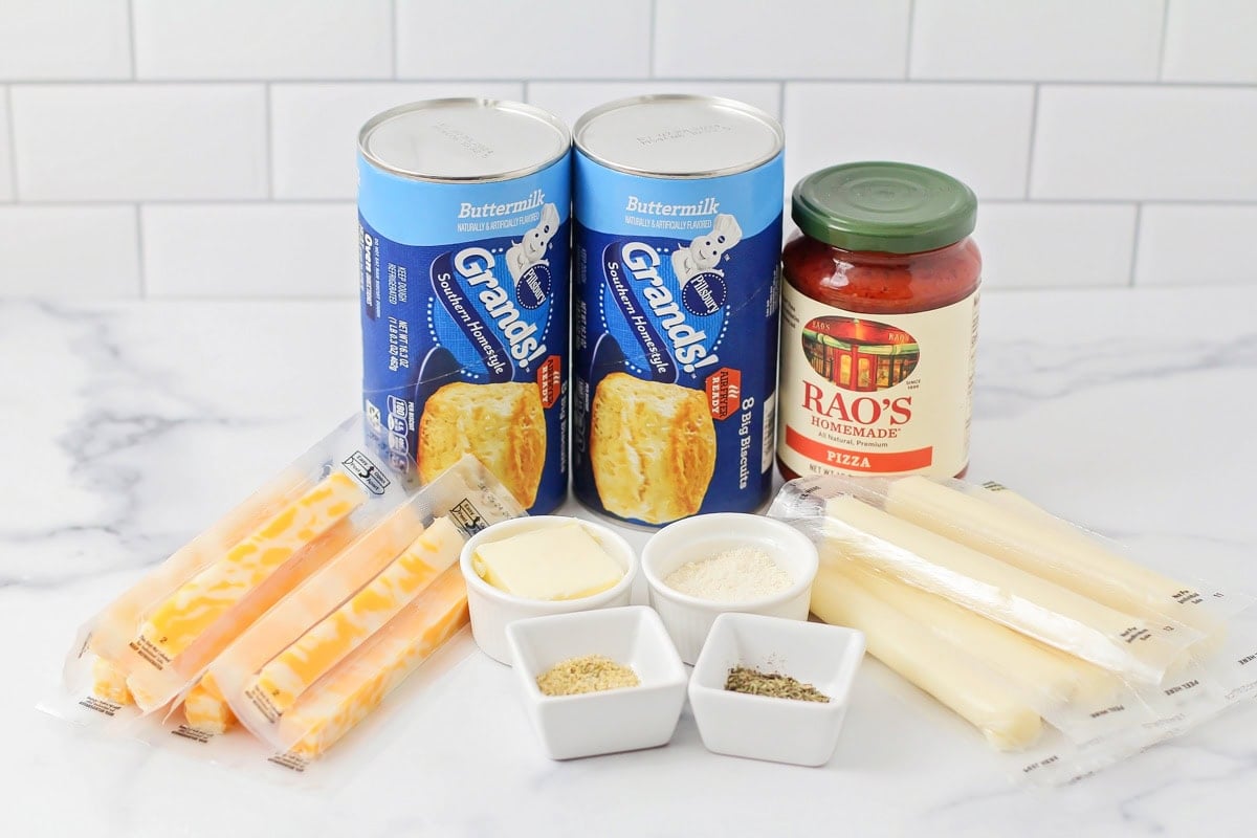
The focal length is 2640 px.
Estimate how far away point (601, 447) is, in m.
0.969
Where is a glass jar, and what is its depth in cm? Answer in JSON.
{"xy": [878, 325], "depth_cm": 93.6}
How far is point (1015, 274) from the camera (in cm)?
116.8
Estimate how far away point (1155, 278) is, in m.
1.175
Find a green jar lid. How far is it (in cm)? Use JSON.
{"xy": [884, 207], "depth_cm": 94.2}
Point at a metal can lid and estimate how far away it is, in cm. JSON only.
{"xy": [464, 140], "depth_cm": 93.7}
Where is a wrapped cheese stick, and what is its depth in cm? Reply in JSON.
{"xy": [1005, 593], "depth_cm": 89.2}
